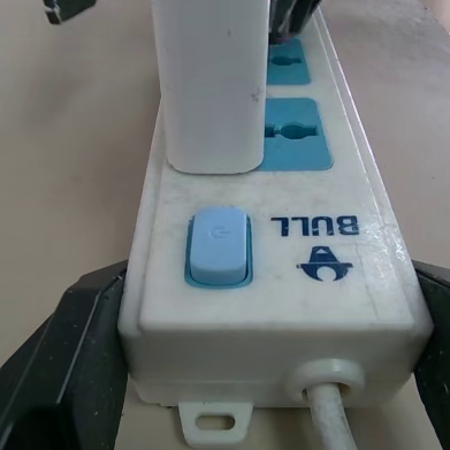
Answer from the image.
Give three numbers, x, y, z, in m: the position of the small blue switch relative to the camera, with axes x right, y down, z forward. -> -0.001, -0.001, 0.090
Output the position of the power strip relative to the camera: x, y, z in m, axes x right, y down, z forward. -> 0.020, 0.012, 0.081
